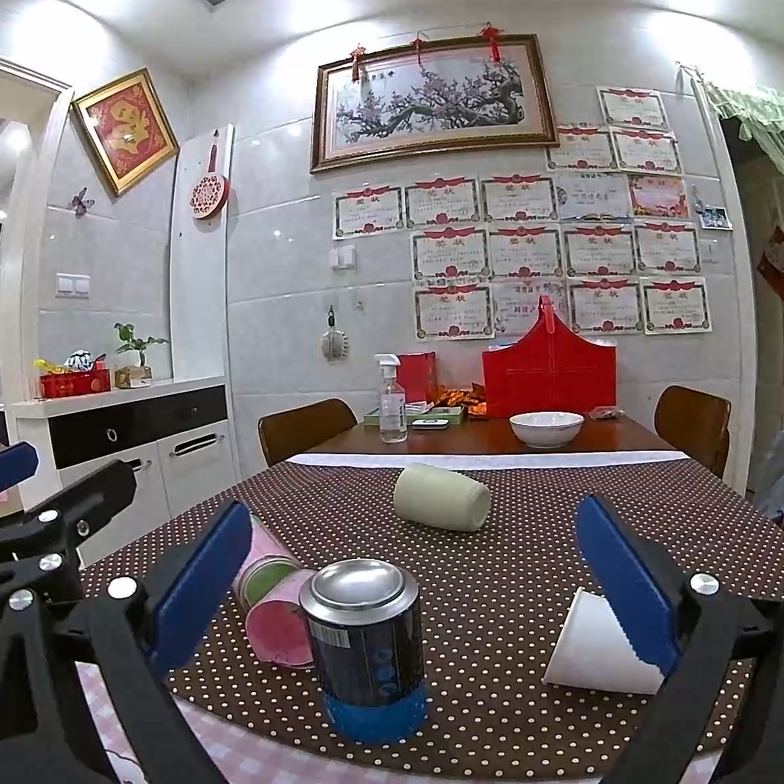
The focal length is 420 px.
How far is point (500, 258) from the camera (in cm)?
139.4
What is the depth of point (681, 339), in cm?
126.8
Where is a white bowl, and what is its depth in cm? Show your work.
Location: (543, 430)
Edge pixels: (512, 430), (579, 430)
Size in pixels = 579 - 512 = 67 px
True size ≈ 14.6 cm
Distance = focal length * true size / size in pixels = 420 * 14.6 / 67 = 91.5 cm
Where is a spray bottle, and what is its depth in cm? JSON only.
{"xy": [394, 400], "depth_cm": 102.5}
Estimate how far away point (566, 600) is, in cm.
32.8
